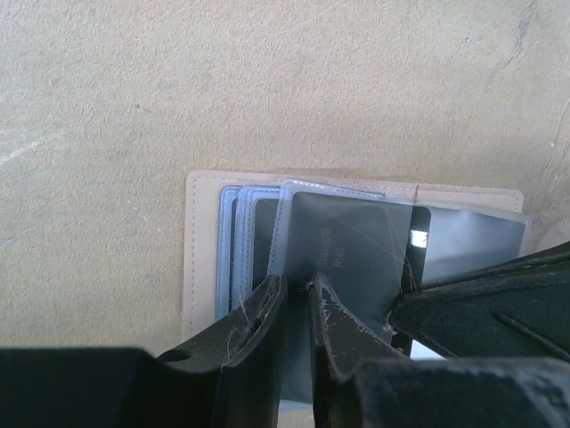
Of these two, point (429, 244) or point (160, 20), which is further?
point (429, 244)

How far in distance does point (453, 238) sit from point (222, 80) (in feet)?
0.417

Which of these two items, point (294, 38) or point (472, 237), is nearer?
point (294, 38)

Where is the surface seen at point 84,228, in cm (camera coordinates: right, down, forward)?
(-7.2, 0.5, 14.3)

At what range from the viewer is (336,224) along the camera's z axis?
0.160 metres

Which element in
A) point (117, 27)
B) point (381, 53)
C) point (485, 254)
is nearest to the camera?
point (117, 27)

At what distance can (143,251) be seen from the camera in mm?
149

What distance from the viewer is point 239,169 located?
0.510ft

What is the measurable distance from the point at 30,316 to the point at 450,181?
0.609 ft

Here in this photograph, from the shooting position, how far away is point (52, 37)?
13.2 centimetres

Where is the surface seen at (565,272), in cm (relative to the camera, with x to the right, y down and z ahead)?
(9.1, 1.9, 11.6)

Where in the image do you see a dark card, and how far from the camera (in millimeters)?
[352,236], 161 millimeters

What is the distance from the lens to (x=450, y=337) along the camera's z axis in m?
0.136

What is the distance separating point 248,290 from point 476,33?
161 mm

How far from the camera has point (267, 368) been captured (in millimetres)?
98

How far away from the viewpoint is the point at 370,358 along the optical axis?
71mm

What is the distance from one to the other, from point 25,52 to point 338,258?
13.1 centimetres

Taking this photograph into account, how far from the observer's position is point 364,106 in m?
0.167
